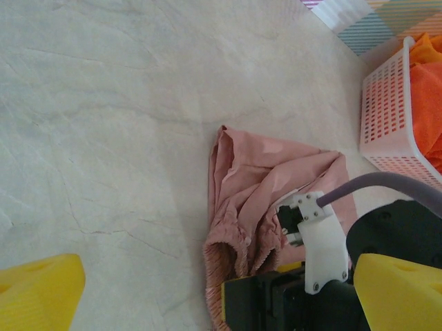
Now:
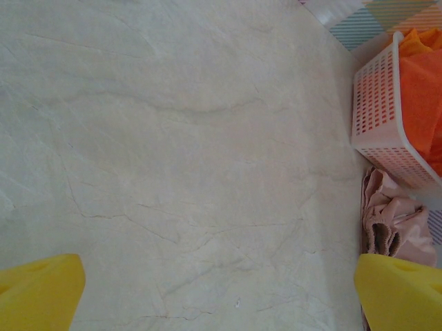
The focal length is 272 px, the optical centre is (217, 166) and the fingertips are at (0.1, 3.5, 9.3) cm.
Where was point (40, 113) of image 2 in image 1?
[40, 128]
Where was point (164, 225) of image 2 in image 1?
[165, 240]
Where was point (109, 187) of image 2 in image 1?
[110, 202]
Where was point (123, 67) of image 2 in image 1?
[125, 79]
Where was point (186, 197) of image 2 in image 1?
[189, 211]
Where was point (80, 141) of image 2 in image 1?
[80, 155]
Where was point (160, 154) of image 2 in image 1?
[162, 167]
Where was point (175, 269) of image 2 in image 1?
[177, 285]
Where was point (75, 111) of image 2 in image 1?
[76, 125]
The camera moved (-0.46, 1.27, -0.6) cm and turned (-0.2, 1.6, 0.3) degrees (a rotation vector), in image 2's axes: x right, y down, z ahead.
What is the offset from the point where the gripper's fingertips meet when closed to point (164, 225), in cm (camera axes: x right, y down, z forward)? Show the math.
Match in image 1: (165, 240)
Lens distortion: small
Without the rotation = (165, 240) rotated by (0.2, -1.6, -0.3) degrees = (158, 240)
Disparity in y = 240 − 225 = 15 px
Pixels from centre = 240 − 166 = 74 px
Depth = (focal length × move down − pixels from centre × move ahead) ÷ disparity = (272 × 1.27 − 74 × (-0.6)) ÷ 15 = (345.44 − (-44.4)) ÷ 15 = 389.84 ÷ 15 = 26.0 cm
Right of the camera = (x − centre x) × depth ÷ focal length = (164 − 217) × 26.0 ÷ 272 = -5.1 cm
Down from the camera = (y − centre y) × depth ÷ focal length = (225 − 166) × 26.0 ÷ 272 = 5.6 cm
Offset = (right, down, depth) − fingertips = (-5.1, 5.6, 26.0) − (0.1, 3.5, 9.3) = (-5.2, 2.1, 16.7) cm
Between the fingers? no
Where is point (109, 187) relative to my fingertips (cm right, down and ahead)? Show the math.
Match in image 1: (110, 202)
Lens distortion: small
Without the rotation = (110, 202) rotated by (0.2, -1.6, -0.3) degrees = (101, 202)
Disparity in y = 202 − 187 = 15 px
Pixels from centre = 202 − 166 = 36 px
Depth = (focal length × move down − pixels from centre × move ahead) ÷ disparity = (272 × 1.27 − 36 × (-0.6)) ÷ 15 = (345.44 − (-21.6)) ÷ 15 = 367.04 ÷ 15 = 24.5 cm
Right of the camera = (x − centre x) × depth ÷ focal length = (109 − 217) × 24.5 ÷ 272 = -9.7 cm
Down from the camera = (y − centre y) × depth ÷ focal length = (187 − 166) × 24.5 ÷ 272 = 1.9 cm
Offset = (right, down, depth) − fingertips = (-9.7, 1.9, 24.5) − (0.1, 3.5, 9.3) = (-9.8, -1.6, 15.2) cm
Between the fingers? no
